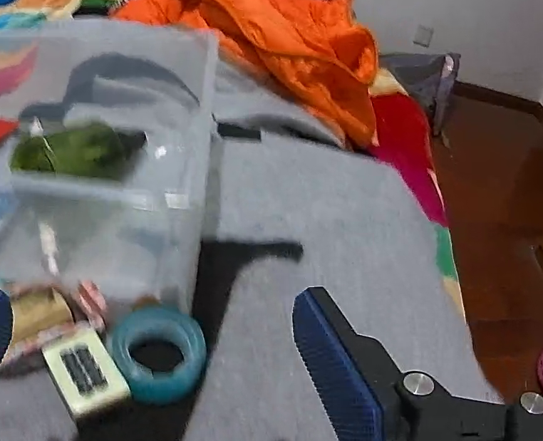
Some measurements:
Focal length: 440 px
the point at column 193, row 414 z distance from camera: 171 millimeters.
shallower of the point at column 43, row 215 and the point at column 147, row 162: The point at column 43, row 215.
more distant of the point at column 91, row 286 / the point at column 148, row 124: The point at column 148, row 124.
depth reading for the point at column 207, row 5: 503 millimeters.
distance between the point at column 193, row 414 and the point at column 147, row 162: 170 millimeters.
